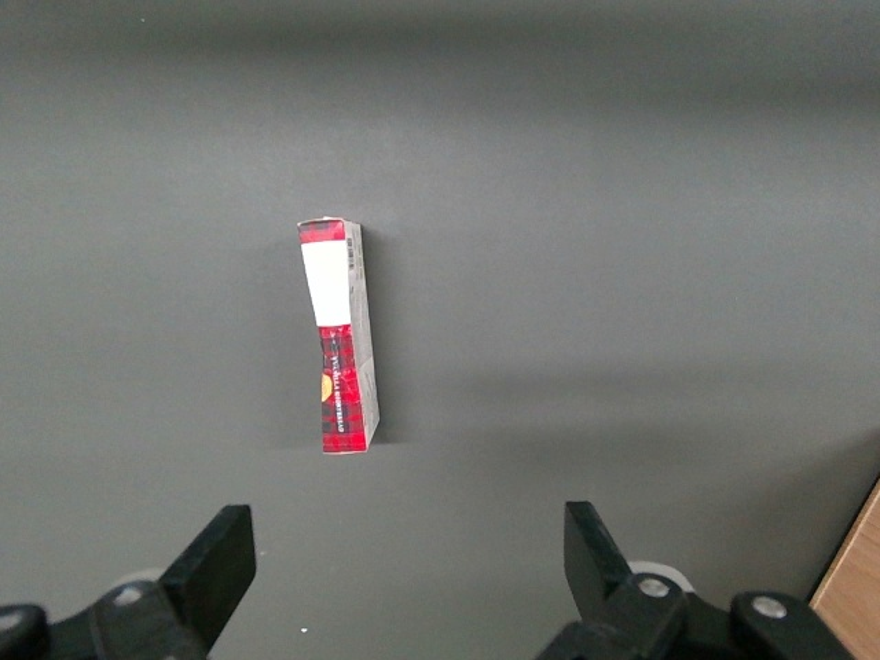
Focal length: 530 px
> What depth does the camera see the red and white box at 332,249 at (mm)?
437 millimetres
